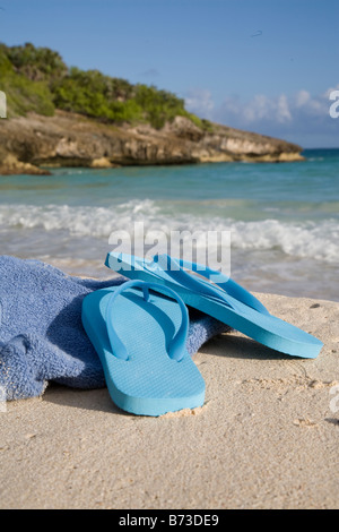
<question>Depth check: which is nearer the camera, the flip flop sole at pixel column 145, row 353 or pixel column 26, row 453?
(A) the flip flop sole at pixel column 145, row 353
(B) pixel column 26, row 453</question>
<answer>B</answer>
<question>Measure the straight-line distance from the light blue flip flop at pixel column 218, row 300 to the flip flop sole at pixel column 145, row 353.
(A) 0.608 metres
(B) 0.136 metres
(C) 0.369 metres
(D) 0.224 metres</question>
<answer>B</answer>
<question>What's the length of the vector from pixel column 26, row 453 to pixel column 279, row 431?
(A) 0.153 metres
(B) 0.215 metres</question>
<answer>B</answer>
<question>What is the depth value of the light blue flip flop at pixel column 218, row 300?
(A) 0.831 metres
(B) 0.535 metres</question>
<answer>A</answer>
